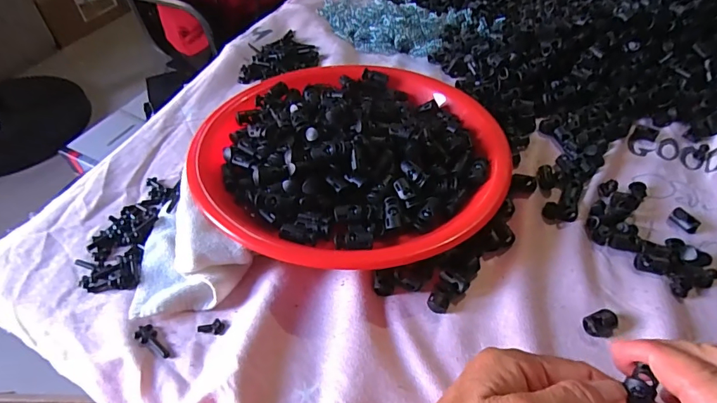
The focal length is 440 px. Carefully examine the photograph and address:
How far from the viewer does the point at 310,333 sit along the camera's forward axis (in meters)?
0.292

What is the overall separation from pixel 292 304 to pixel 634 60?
410 mm

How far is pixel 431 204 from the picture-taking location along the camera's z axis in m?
0.325

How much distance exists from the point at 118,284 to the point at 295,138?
0.168 metres

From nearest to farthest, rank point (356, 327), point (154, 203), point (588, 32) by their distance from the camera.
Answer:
point (356, 327), point (154, 203), point (588, 32)

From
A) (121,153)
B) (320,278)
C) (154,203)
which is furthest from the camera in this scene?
(121,153)

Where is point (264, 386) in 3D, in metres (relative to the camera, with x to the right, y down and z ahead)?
(-0.057, 0.113, 0.267)

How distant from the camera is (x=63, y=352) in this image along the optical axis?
0.292 m

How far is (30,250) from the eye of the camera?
1.093 ft

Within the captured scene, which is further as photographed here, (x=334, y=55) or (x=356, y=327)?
(x=334, y=55)

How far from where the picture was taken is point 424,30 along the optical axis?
1.729 ft

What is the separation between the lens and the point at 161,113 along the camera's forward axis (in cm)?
43.9

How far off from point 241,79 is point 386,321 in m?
0.315

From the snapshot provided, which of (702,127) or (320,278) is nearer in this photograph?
(320,278)

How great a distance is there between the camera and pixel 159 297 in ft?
0.988

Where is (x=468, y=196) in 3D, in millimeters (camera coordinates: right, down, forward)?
(84, -4, 334)

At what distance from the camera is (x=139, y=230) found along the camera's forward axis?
33.9cm

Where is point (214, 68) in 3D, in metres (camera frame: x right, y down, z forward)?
(-0.160, -0.148, 0.485)

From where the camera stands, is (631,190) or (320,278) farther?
(631,190)

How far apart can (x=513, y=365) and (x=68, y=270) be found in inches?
12.19

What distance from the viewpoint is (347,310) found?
29.7 centimetres

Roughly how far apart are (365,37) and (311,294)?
338 millimetres

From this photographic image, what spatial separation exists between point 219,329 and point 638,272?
0.299 meters
